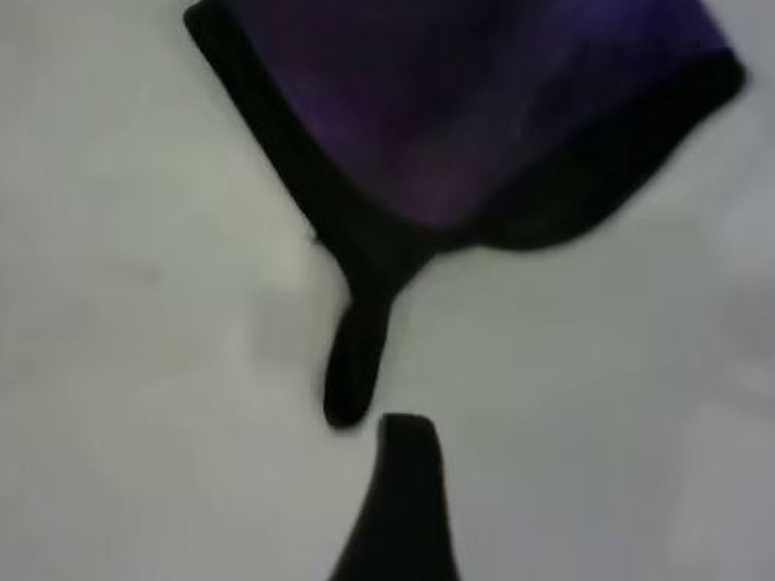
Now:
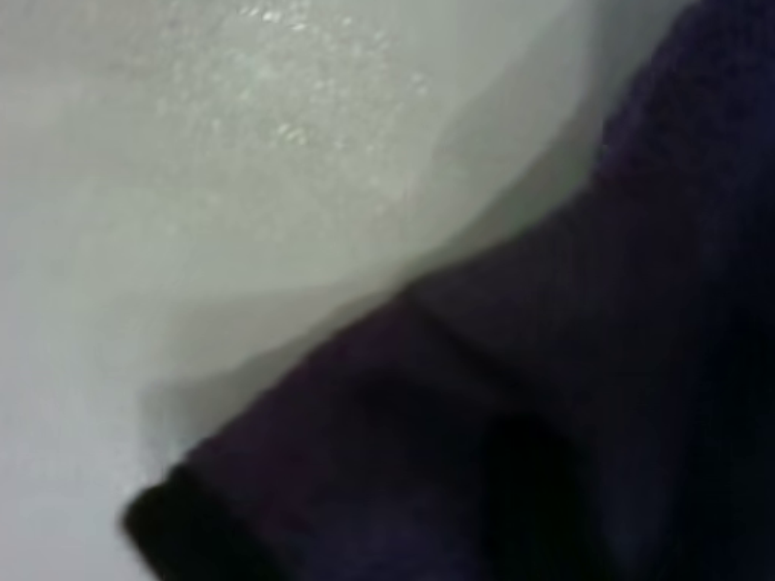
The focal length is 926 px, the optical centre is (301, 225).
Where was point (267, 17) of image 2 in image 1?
out of view
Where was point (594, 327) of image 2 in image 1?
out of view
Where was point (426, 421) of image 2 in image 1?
out of view
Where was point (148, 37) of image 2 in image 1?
out of view
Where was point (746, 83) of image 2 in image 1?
out of view
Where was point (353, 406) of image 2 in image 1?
out of view
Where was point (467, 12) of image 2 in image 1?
out of view
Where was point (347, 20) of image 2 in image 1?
out of view
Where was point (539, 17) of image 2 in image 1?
out of view
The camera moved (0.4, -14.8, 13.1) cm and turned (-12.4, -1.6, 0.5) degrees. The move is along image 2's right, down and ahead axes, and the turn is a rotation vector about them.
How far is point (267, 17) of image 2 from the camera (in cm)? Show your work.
Same point in image 1: out of view, so can't triangulate
Depth ≈ 11.0 cm
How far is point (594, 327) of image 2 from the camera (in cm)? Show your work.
Same point in image 1: out of view, so can't triangulate
Depth ≈ 10.6 cm
